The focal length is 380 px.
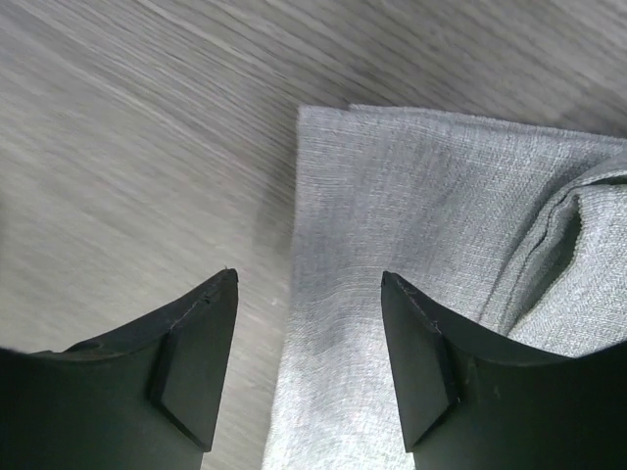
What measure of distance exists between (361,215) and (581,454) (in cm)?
11.0

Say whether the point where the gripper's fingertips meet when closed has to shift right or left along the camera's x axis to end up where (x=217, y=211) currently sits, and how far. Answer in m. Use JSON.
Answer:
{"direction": "left", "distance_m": 0.039}

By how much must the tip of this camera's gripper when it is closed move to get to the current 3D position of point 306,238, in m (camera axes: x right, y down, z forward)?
(-0.001, -0.016, 0.004)

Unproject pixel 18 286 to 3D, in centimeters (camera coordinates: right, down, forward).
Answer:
(-16.9, 3.0, 21.6)

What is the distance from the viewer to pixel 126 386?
0.06 metres

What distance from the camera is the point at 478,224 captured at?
138 millimetres

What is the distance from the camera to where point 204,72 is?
5.63 inches

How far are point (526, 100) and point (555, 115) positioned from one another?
0.01 metres

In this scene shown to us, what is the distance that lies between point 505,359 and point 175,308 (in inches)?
3.08

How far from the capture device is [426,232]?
0.14 metres

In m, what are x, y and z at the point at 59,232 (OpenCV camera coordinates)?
(-0.129, -0.001, 0.192)

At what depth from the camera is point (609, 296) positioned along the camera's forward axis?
132 millimetres

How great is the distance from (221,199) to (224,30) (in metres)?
0.06

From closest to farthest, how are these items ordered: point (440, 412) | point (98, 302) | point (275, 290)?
point (440, 412), point (275, 290), point (98, 302)

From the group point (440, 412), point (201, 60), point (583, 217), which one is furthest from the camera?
point (201, 60)

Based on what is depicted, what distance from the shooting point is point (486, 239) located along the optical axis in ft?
0.46

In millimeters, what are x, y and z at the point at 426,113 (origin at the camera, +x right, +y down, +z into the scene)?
(38, -42, 131)

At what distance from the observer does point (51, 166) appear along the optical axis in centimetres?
17.6

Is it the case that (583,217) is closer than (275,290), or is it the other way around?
(583,217)

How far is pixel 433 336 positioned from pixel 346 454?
14.9 cm

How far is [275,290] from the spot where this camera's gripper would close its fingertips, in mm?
33

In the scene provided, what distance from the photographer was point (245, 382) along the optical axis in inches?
8.15

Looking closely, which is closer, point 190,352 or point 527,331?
point 190,352

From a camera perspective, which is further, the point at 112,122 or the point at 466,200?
the point at 112,122

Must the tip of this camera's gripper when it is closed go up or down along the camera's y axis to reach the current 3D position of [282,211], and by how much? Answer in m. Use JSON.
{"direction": "up", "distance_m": 0.027}

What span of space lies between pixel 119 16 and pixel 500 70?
137 mm

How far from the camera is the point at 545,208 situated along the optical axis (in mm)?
127
